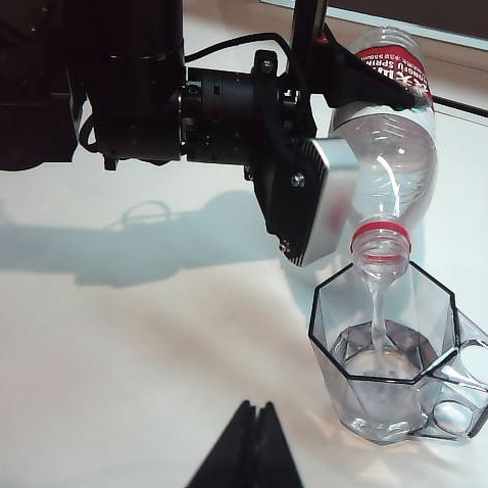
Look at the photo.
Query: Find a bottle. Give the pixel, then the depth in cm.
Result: (388, 150), 28 centimeters
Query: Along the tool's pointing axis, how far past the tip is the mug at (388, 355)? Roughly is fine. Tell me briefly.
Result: Something like 18 centimeters.
